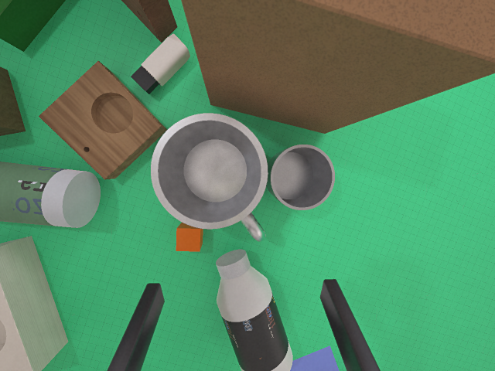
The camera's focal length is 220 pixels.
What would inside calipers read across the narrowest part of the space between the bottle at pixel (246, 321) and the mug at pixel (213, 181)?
20 millimetres

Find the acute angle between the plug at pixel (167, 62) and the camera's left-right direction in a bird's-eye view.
46°

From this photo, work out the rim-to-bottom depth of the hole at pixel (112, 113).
8 millimetres

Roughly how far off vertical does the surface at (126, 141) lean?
90°

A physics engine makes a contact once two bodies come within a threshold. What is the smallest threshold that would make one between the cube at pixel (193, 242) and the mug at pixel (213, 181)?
17 millimetres

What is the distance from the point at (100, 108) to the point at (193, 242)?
150 millimetres

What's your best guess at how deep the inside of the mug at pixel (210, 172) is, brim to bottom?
62 millimetres

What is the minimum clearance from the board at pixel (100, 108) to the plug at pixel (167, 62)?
10 millimetres

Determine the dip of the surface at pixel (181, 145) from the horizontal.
85°

